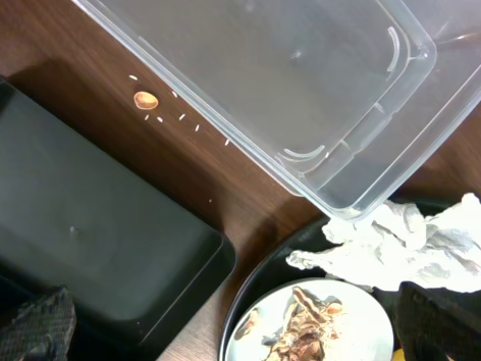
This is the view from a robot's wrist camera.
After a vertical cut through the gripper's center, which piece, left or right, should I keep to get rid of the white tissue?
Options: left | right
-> left
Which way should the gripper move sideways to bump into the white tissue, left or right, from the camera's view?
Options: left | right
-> right
